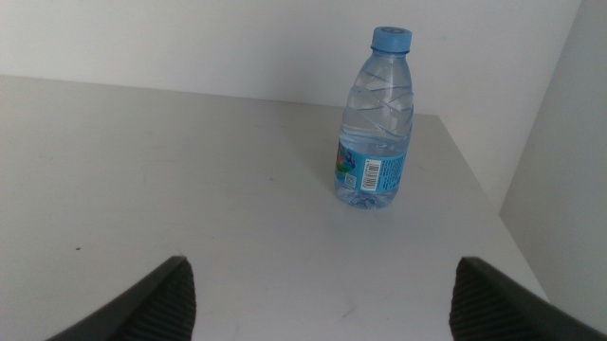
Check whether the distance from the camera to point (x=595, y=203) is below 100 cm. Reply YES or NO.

YES.

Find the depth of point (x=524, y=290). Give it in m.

0.096 m.

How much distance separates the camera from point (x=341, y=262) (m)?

0.356 m.

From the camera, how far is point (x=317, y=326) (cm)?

29.9 cm.

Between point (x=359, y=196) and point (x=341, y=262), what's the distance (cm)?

7.8 cm.

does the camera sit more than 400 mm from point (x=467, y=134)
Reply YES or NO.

YES.

